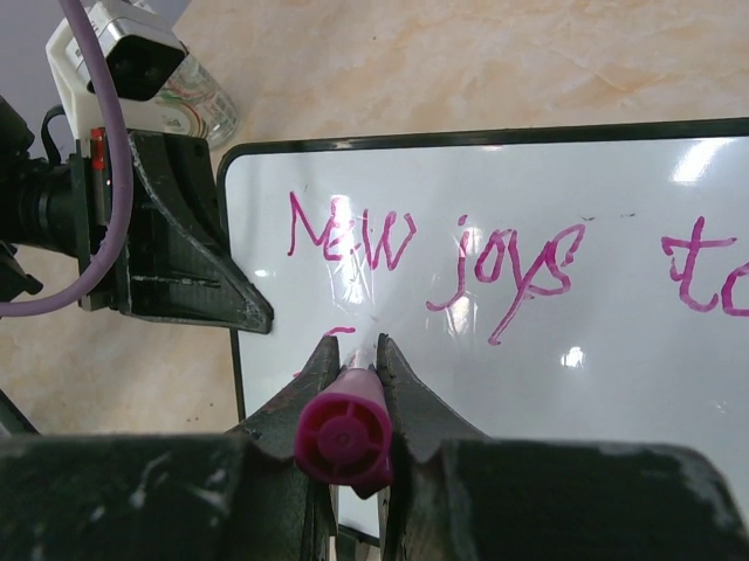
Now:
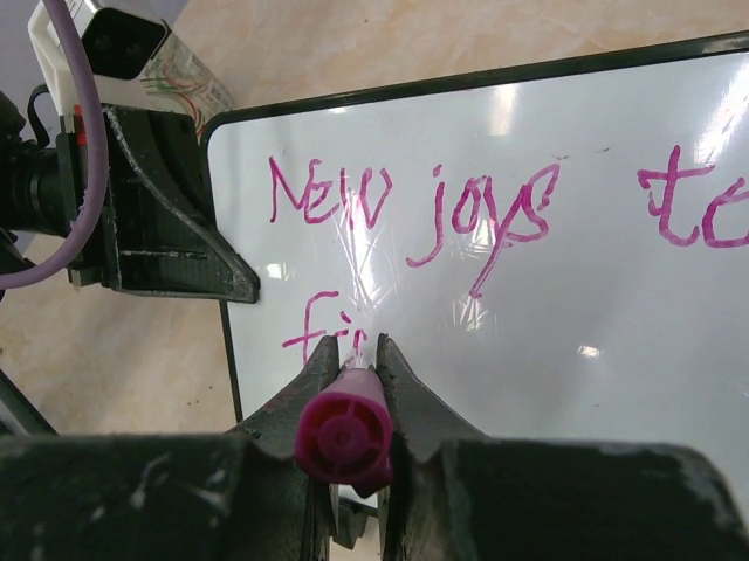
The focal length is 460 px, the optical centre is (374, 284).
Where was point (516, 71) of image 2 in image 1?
[548, 133]
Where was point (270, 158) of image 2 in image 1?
[291, 193]
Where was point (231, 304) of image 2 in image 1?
[242, 333]
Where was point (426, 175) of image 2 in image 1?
[451, 224]
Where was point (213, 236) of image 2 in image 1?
[227, 265]
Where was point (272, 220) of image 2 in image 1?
[289, 253]
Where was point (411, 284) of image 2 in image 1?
[429, 327]
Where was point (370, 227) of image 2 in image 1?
[391, 269]
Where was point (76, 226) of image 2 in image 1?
[96, 259]
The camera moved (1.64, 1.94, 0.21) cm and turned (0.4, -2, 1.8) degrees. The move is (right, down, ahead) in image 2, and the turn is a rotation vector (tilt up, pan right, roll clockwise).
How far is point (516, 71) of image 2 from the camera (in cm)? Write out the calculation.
Match in image 1: (548, 133)
Lens distortion: small
With the camera's turn undone = (548, 133) rotated by (-0.4, 2, -1.8) degrees = (561, 129)
Shift in y = 129 - 71 = 58 px
Pixels from centre = 129 - 284 = -155 px
Depth = (focal length · move down - pixels from centre · move ahead) / shift = (460 · 1.94 - (-155) · 0.21) / 58 = (892.4 - (-32.55)) / 58 = 924.95 / 58 = 15.9 cm
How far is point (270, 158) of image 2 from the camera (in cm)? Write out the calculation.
Match in image 1: (291, 193)
Lens distortion: small
With the camera's turn undone = (291, 193) rotated by (-0.4, 2, -1.8) degrees = (305, 199)
Shift in y = 199 - 158 = 41 px
Pixels from centre = 199 - 284 = -85 px
Depth = (focal length · move down - pixels from centre · move ahead) / shift = (460 · 1.94 - (-85) · 0.21) / 41 = (892.4 - (-17.85)) / 41 = 910.25 / 41 = 22.2 cm
